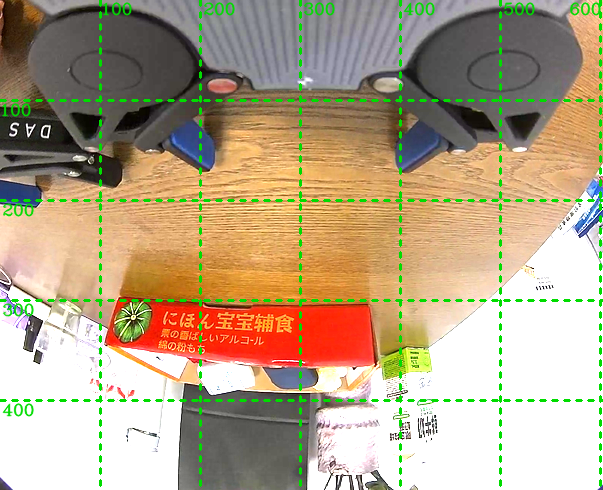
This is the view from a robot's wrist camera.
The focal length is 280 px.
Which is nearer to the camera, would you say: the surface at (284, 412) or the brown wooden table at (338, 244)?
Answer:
The brown wooden table at (338, 244).
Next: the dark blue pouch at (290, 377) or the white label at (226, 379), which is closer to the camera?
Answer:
The dark blue pouch.
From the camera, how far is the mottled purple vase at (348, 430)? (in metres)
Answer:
0.440 metres.
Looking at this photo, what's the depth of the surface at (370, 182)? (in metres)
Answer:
0.169 metres.
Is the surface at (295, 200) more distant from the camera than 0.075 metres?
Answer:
Yep.
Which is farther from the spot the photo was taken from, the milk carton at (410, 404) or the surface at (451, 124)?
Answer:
The milk carton at (410, 404).
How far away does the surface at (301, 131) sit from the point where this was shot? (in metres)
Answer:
0.141 metres.
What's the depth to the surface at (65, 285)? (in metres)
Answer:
0.316 metres.
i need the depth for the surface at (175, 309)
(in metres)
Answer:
0.306 metres.
